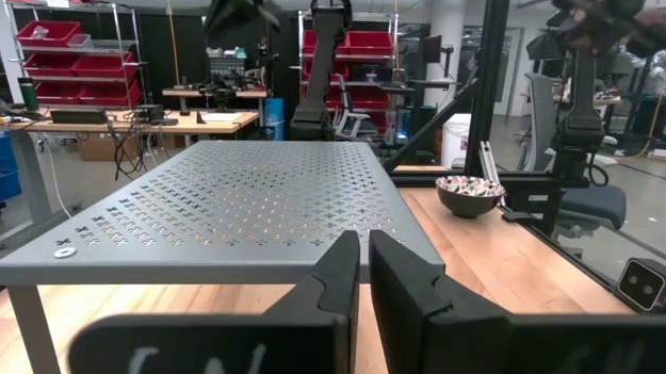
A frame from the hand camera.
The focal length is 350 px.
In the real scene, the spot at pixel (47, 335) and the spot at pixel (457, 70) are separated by 428.0 centimetres, point to point.
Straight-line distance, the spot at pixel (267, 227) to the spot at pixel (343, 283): 15.4 centimetres.
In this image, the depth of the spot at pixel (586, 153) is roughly 77.2 centimetres.
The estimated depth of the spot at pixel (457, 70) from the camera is 391.6 centimetres.
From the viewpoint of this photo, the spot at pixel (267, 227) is 21.8 centimetres away.
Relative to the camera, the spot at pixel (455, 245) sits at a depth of 52.3 centimetres.
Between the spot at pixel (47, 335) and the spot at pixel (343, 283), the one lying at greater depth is the spot at pixel (47, 335).
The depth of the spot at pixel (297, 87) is 452.8 centimetres.
